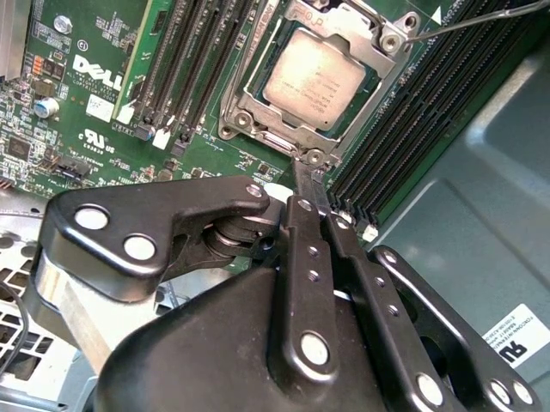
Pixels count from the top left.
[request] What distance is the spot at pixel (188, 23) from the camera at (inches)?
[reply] 6.4 in
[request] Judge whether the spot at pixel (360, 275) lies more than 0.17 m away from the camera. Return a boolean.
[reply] false
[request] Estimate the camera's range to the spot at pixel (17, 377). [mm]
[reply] 188 mm
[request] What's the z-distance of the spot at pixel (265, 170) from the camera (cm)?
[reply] 20.6 cm
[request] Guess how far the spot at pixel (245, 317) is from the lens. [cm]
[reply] 7.1 cm
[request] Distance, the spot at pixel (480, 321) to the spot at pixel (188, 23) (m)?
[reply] 0.188 m
